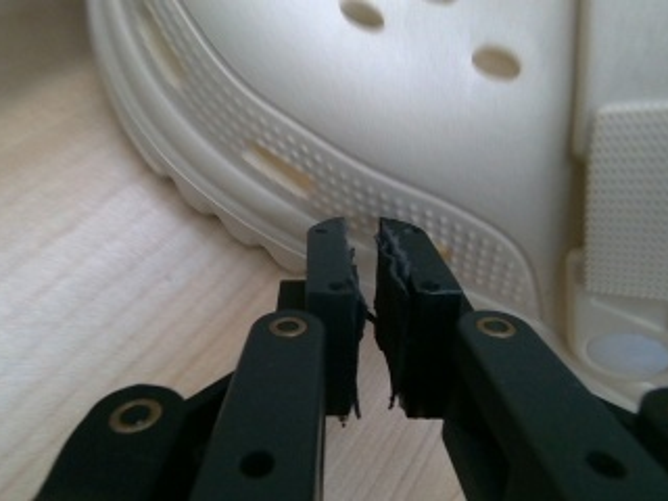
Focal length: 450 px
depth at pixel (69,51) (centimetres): 13
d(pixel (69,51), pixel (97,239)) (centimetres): 6
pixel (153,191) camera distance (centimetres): 13
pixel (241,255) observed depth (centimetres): 13
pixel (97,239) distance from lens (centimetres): 12
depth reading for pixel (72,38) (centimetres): 13
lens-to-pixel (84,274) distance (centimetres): 12
